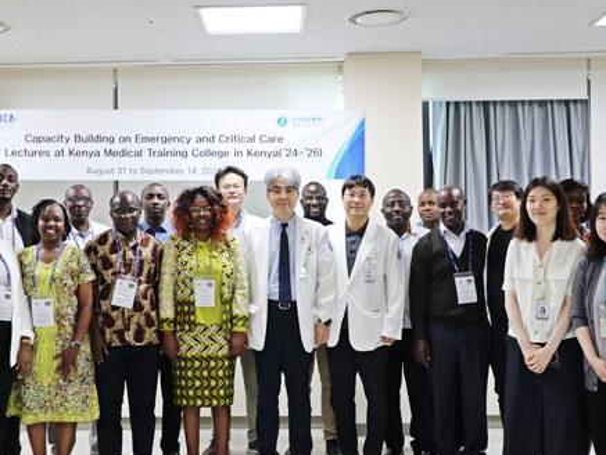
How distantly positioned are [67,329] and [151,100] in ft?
11.3

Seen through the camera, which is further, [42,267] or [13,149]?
[13,149]

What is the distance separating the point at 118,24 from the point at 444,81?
120 inches

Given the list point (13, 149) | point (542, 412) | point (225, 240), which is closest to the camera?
point (542, 412)

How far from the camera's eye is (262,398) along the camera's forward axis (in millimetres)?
4632

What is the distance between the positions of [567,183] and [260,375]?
2.28 m

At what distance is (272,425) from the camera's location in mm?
4640

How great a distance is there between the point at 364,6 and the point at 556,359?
9.63 feet

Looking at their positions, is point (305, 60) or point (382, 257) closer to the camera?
point (382, 257)

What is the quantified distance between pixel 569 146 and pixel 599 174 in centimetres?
38

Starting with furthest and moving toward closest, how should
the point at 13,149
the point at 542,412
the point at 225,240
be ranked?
the point at 13,149 → the point at 225,240 → the point at 542,412

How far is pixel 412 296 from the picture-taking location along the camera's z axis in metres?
4.79

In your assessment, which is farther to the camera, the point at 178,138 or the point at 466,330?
the point at 178,138

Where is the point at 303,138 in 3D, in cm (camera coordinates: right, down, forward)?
(0, -77, 666)

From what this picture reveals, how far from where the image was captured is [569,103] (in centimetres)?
736

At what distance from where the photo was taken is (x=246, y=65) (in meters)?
7.18

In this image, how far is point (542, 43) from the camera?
667 centimetres

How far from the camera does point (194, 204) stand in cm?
447

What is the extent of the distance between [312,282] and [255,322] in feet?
1.39

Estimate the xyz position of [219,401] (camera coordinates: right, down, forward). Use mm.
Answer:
(-488, 1020, 4454)

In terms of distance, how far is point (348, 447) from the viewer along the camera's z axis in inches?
187

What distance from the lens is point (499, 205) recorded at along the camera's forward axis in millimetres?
4716

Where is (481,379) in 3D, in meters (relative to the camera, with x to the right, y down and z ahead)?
(1.08, 0.92, 4.67)
